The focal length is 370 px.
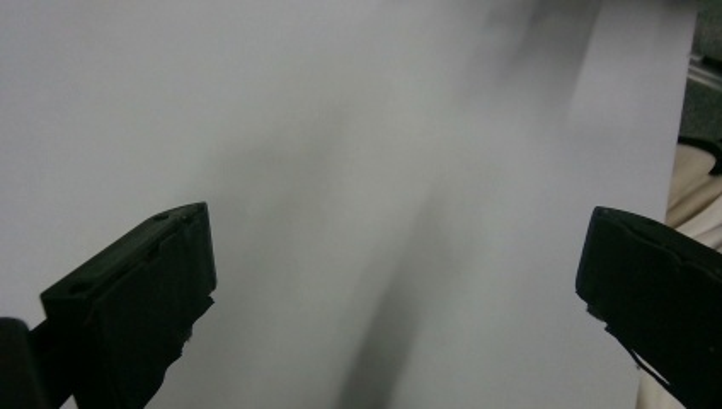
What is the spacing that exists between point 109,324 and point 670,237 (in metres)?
0.101

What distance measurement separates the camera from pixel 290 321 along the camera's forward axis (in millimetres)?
166

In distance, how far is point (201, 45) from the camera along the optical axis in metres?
0.215

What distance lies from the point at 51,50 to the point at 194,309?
220 mm

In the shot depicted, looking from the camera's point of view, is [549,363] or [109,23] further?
[109,23]

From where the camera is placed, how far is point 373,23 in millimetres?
228

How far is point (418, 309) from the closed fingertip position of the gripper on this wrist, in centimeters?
7.3

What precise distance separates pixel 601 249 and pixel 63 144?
23.6 centimetres

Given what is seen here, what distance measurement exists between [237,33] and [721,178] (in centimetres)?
33.7

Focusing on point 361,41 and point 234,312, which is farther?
point 361,41

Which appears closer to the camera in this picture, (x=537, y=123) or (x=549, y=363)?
(x=549, y=363)

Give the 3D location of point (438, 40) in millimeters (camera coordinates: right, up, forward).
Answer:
(47, 101, 226)

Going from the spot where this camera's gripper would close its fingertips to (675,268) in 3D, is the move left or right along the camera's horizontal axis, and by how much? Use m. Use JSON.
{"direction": "right", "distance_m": 0.046}

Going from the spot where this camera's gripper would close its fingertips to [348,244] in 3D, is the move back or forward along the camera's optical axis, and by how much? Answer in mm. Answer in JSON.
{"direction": "forward", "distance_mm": 66}

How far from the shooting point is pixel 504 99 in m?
0.214

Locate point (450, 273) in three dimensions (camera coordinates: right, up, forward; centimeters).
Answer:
(4.3, -3.3, 17.8)

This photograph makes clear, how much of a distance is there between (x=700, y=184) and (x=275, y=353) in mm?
298

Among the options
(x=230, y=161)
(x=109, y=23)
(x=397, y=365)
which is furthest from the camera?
(x=109, y=23)

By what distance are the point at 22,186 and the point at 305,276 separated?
0.480 ft

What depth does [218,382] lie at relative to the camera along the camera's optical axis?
0.156 m

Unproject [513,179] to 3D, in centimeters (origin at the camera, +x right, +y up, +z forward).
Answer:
(8.1, 1.3, 19.7)

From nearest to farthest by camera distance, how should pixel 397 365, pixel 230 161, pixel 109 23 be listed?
1. pixel 397 365
2. pixel 230 161
3. pixel 109 23

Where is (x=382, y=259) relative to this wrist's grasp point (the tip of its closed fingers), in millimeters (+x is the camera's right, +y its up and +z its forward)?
(1, -19, 64)

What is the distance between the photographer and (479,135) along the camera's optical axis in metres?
0.205

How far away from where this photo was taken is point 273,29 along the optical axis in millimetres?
222

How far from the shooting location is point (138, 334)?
6.4cm

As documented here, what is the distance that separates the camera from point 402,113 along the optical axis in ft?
0.678
